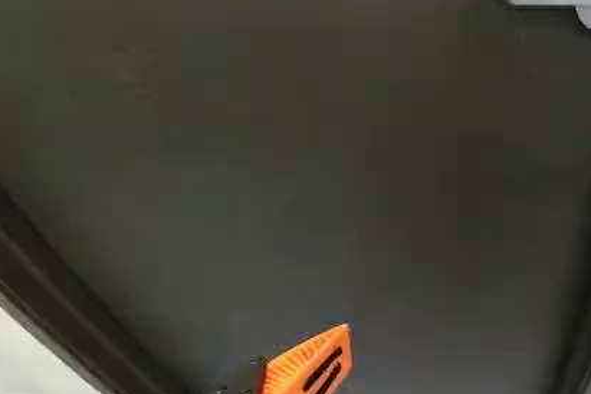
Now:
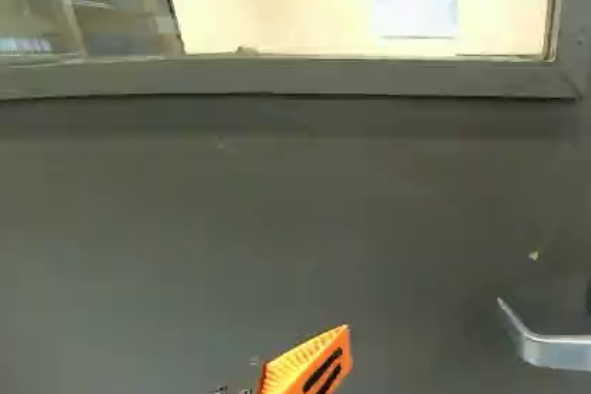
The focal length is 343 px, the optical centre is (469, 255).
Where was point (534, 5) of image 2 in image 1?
out of view
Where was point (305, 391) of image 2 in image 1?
on the gripper
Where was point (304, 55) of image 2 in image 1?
out of view
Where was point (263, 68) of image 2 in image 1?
out of view
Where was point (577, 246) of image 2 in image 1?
out of view
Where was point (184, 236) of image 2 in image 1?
out of view
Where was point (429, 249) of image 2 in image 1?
out of view
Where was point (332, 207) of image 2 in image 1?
out of view
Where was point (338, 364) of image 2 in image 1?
on the gripper
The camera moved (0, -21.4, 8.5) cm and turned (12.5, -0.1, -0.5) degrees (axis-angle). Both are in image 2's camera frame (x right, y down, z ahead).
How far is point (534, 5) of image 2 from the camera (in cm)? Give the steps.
In image 1: out of view, so can't triangulate
Depth by eye ≈ 19.9 cm
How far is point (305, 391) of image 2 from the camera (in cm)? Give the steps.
In image 1: it moves with the camera, so can't triangulate
Depth by eye ≈ 14.3 cm
